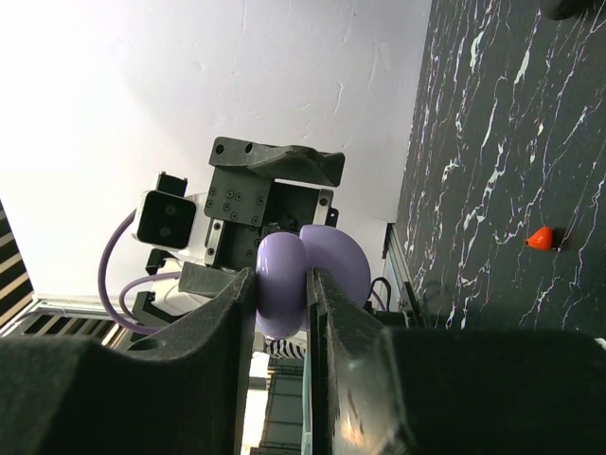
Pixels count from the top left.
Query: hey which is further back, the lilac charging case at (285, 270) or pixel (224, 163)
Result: Pixel (224, 163)
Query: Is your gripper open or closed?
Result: Partly closed, around an object
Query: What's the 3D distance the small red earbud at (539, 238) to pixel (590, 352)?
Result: Approximately 10.3 inches
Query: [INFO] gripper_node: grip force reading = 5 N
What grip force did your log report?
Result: 5 N
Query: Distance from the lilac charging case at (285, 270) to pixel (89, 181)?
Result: Approximately 34.6 inches
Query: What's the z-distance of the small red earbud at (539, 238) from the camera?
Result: Approximately 10.1 inches
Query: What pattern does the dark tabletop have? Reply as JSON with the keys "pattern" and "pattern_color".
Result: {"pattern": "marble-like veins", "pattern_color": "white"}
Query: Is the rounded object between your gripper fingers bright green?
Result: No, the rounded object between the fingers is light purple.
